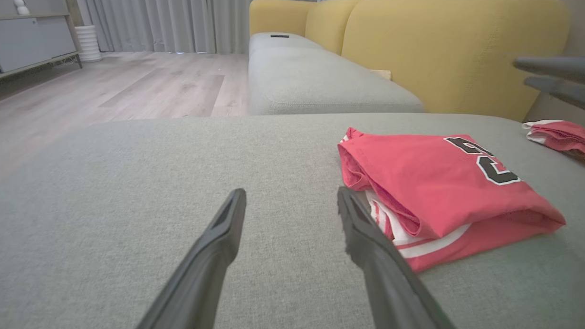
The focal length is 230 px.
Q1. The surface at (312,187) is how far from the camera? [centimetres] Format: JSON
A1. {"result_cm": 26.9}

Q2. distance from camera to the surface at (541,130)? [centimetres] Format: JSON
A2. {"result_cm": 42.8}

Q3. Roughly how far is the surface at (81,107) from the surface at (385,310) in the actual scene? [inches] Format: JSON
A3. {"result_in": 77.0}

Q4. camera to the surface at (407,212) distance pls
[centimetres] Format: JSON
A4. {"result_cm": 21.6}

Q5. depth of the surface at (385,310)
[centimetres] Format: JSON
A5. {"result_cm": 5.9}

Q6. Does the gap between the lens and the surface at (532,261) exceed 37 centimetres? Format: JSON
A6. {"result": false}

